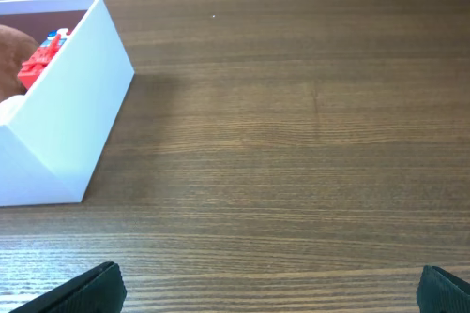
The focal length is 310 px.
| measured fingertip distance to the plush | 340 mm |
